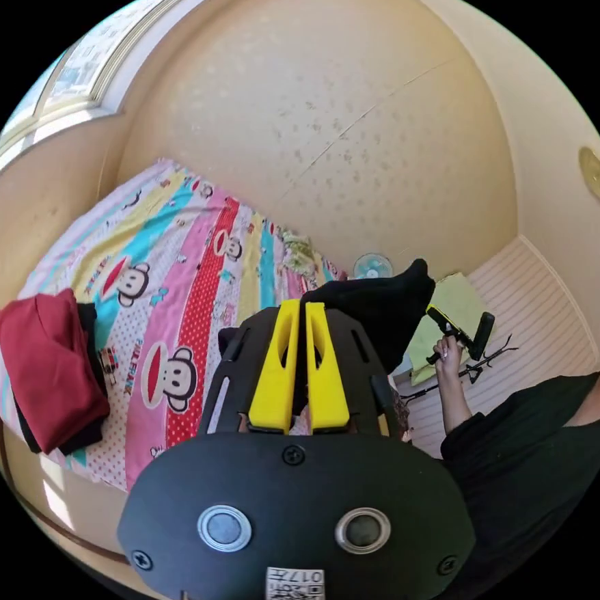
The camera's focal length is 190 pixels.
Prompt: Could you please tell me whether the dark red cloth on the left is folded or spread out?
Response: It is folded.

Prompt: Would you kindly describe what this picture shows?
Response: A fisheye view from behind a black gripper with yellow fingers shows a bedroom with a colourful bed, some folded clothing, and a person on the right holding a similar-looking device.

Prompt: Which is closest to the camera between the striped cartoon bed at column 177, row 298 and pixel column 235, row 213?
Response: striped cartoon bed at column 177, row 298

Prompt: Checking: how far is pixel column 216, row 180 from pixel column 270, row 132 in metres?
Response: 0.448

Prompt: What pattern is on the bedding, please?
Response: It has colourful stripes with cartoon monkey faces and polka dots.

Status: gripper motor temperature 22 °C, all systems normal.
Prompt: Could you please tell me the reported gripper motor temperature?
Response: The gripper motor temperature is reported as 22 °C.

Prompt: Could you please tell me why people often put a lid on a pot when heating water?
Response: A lid keeps the heat in, so the water boils faster.

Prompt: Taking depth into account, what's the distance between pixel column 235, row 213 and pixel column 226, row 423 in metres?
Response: 1.186

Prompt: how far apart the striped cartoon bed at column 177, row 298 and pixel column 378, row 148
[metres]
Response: 1.354

